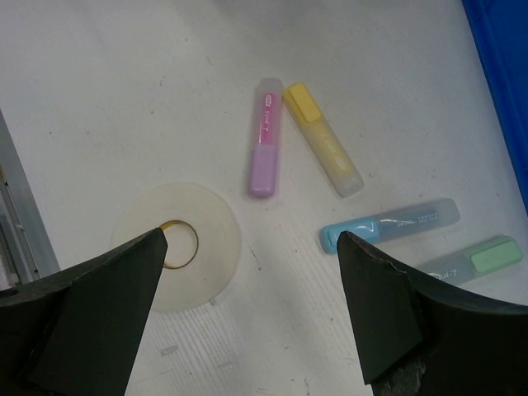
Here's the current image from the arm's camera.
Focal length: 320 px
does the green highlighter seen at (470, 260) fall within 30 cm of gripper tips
Yes
